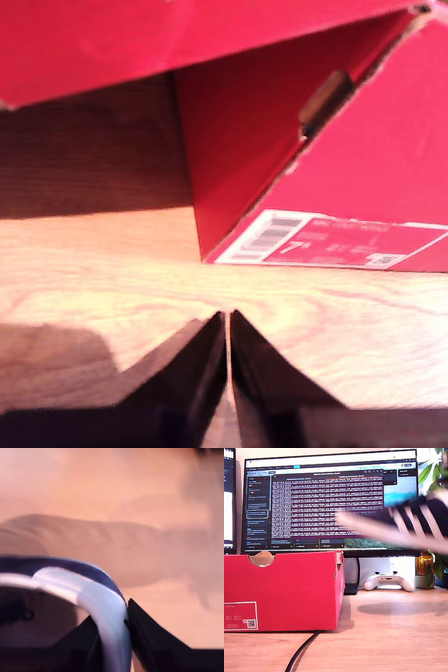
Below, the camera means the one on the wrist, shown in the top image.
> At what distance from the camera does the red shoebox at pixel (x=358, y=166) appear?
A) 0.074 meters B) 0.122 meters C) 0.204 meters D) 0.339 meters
B)
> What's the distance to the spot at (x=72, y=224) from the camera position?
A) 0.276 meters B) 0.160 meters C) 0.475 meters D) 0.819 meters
B)
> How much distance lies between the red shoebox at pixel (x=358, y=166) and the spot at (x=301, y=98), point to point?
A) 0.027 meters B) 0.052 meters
A)
